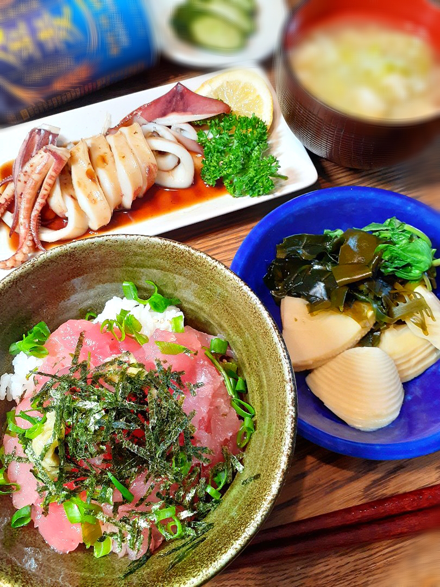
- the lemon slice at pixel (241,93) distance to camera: 41.8 cm.
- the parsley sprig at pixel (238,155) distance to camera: 38.5 cm.
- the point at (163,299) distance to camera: 27.2 cm.
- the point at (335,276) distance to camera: 32.7 cm.
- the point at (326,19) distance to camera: 21.1 cm.
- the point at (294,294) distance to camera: 33.3 cm.
